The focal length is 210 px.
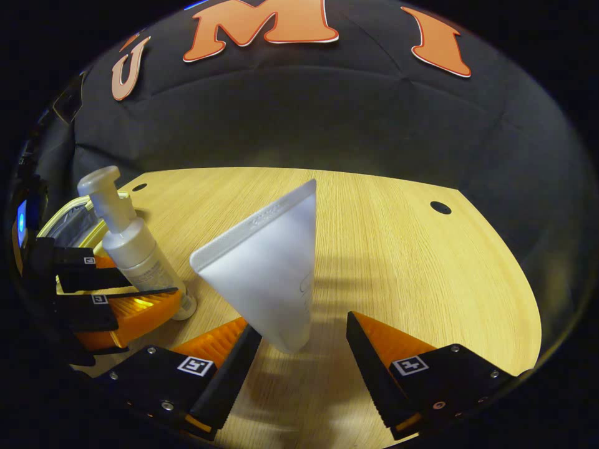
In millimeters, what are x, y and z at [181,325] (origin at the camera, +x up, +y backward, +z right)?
(-128, -170, -134)

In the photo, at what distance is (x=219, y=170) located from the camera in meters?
0.526

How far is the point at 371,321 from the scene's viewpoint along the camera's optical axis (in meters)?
0.117

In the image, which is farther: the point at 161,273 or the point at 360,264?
the point at 360,264

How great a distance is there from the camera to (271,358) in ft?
0.485

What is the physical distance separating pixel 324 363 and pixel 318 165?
475 mm

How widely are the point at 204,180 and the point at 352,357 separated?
20.70 inches

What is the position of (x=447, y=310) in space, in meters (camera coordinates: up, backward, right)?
(-0.118, -0.174, 0.183)

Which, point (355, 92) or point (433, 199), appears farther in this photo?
point (433, 199)

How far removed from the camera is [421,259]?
24.9 cm

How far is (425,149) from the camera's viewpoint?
38.1 centimetres

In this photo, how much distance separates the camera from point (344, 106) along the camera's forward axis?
0.348 metres

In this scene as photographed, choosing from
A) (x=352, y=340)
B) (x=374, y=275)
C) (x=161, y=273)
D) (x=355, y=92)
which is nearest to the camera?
(x=352, y=340)

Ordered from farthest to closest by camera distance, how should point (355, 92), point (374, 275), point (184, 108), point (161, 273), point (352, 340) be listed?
point (184, 108), point (355, 92), point (374, 275), point (161, 273), point (352, 340)

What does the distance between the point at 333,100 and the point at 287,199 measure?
1.280 feet

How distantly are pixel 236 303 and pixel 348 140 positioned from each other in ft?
1.481

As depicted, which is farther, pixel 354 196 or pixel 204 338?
pixel 354 196

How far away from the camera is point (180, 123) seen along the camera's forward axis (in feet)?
1.358

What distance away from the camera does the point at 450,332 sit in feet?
0.485

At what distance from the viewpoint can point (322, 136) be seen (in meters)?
0.422

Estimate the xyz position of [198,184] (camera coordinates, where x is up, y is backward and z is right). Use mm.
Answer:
(119, -461, -259)

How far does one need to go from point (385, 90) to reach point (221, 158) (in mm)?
463

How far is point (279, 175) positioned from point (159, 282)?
0.404 meters
